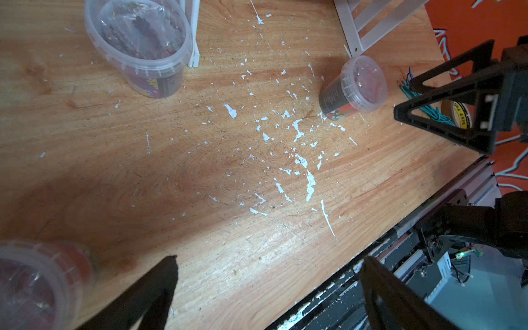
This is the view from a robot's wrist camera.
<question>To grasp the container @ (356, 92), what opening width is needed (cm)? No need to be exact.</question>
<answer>about 6 cm</answer>
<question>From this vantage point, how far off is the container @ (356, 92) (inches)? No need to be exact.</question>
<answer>about 9 in</answer>
